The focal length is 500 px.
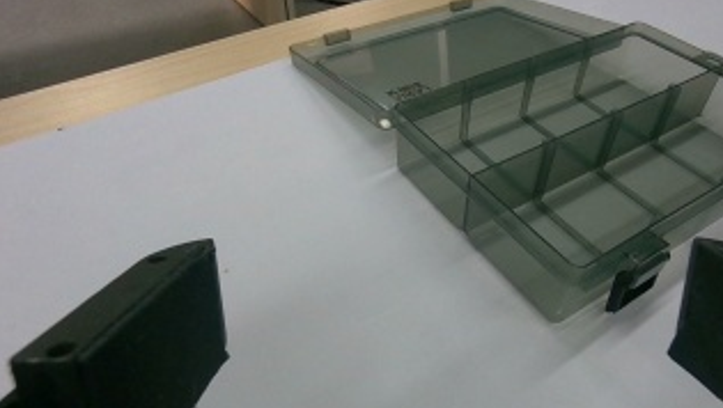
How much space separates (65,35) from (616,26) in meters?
2.001

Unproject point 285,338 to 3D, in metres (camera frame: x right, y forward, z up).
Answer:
(-0.031, 0.212, -0.057)

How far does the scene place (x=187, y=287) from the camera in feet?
0.274

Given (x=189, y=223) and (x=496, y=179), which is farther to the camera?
(x=189, y=223)

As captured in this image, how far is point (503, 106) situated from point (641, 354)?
0.546 feet

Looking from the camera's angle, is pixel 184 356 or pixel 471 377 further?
pixel 471 377

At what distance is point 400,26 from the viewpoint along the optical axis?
406 millimetres

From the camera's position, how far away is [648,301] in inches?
8.45

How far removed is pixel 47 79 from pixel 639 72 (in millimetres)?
1819

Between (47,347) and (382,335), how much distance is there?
159 mm

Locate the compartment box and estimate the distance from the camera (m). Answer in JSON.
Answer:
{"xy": [600, 143], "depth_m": 0.260}

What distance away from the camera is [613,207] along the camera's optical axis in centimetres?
25.5

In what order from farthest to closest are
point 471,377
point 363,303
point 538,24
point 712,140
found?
point 538,24, point 712,140, point 363,303, point 471,377

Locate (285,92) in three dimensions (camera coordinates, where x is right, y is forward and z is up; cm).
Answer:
(-5.0, 34.8, 7.5)

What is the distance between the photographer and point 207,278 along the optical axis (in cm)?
8.9

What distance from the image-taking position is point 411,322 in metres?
0.215

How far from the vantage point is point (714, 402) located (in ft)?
0.590

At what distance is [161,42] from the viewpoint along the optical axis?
185.3cm
